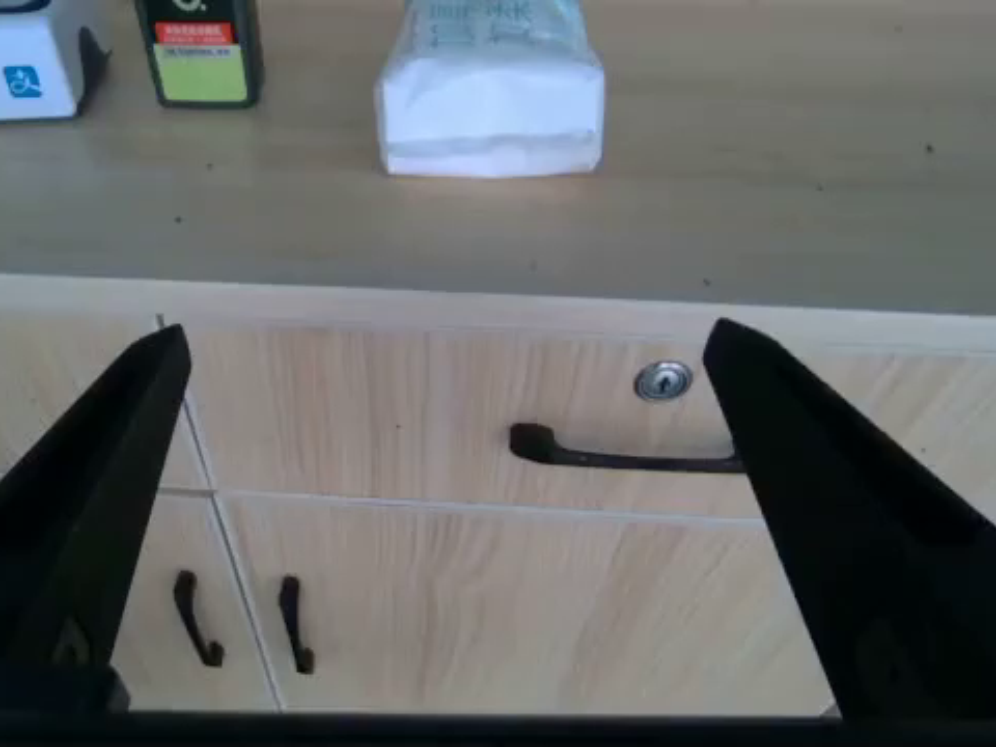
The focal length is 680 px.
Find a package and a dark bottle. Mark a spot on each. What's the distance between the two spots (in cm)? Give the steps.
Package: pixel (490, 86), depth ≈ 32.2 cm
Dark bottle: pixel (204, 32), depth ≈ 38.2 cm
Offset in the image plane ≈ 16.4 cm
Depth offset = 38.2 − 32.2 = 6.0 cm
Straight-line distance = √(offset in the image plane² + depth offset²) = √(16.4² + 6.0²) = 17.5 cm
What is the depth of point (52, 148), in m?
0.376
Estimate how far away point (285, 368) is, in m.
0.324
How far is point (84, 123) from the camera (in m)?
0.396
